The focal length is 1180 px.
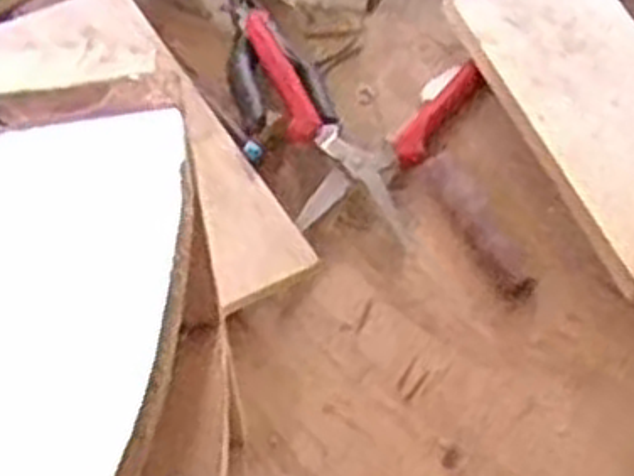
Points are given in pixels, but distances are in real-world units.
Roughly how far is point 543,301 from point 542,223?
0.155 ft

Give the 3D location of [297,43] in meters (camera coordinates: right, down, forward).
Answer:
(-0.013, -0.130, 0.787)

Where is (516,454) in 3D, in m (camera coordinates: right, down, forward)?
(0.104, 0.113, 0.615)

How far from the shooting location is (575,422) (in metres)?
0.622

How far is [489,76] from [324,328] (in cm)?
20.2

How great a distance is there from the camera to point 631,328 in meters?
0.648

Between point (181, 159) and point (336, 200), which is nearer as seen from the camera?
point (181, 159)

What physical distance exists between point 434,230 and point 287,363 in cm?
12.0

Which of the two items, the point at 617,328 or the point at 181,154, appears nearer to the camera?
the point at 181,154

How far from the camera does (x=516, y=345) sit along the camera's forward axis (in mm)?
651

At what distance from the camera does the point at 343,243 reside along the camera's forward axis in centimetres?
69.2

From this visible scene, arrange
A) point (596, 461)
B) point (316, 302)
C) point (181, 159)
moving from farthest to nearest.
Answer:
point (316, 302)
point (596, 461)
point (181, 159)

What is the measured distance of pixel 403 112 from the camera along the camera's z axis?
750 millimetres

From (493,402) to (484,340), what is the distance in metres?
0.038

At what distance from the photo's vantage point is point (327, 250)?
2.275 feet

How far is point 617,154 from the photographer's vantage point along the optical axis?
687 millimetres

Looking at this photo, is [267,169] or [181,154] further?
[267,169]

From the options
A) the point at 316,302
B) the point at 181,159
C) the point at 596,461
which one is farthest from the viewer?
the point at 316,302

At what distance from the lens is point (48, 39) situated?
75.5 cm

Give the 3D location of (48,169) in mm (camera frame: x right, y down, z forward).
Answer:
(-84, -21, 373)

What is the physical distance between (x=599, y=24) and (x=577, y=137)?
0.111 meters

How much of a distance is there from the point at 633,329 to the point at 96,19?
38.7 cm

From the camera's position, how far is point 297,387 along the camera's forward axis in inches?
25.22
